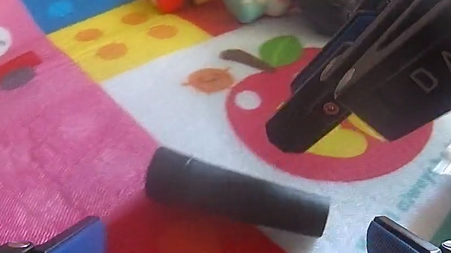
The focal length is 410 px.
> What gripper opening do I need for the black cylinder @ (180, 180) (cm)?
1.9
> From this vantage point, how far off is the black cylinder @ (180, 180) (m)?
0.164
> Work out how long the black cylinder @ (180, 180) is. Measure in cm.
7.7
